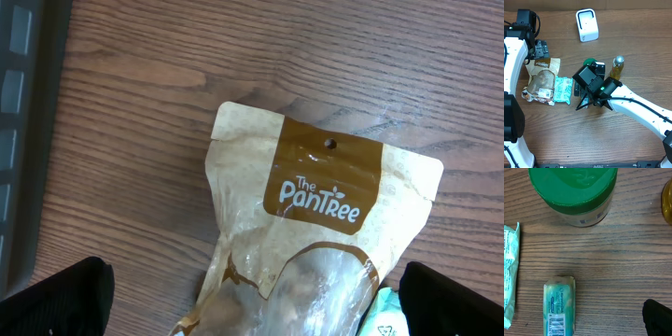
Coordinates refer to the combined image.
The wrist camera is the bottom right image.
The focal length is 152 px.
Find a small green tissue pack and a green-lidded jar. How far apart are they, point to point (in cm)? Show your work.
Small green tissue pack: at (559, 305), depth ~ 13.9 cm
Green-lidded jar: at (573, 191), depth ~ 10.7 cm
Difference in the image plane ~ 9.3 cm
Depth difference = 13.9 - 10.7 = 3.2 cm
Total distance = sqrt(difference in the image plane**2 + depth difference**2) = sqrt(9.3**2 + 3.2**2) = 9.8 cm
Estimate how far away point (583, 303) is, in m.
0.19
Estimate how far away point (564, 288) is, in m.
0.14
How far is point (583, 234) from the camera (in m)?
0.19
